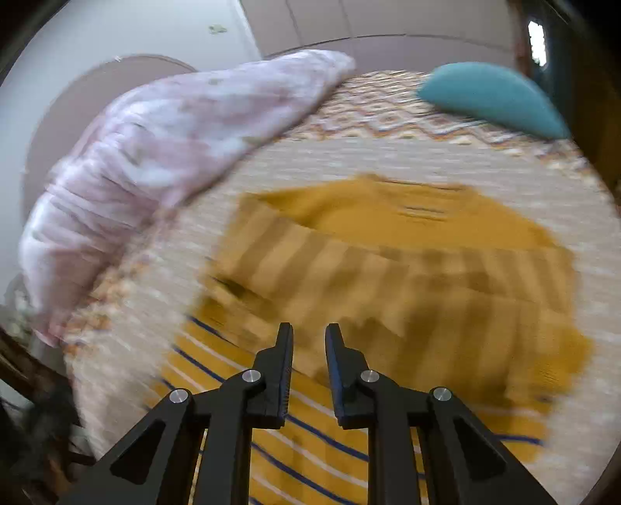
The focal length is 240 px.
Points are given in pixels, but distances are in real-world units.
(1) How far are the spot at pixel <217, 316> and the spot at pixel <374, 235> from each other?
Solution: 7.4 in
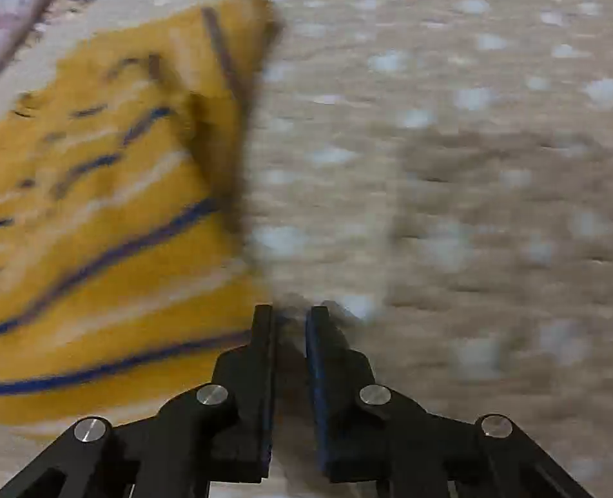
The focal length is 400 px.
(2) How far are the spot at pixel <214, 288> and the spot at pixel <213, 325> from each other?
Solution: 0.5 in
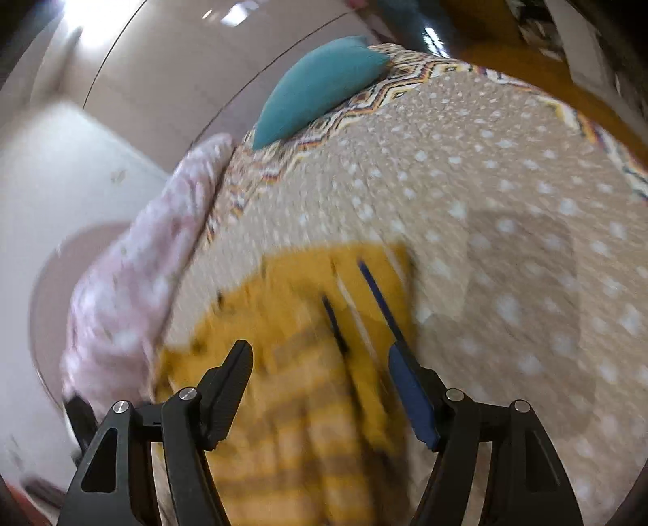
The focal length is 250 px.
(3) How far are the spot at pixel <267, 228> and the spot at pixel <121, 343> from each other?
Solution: 20.7 in
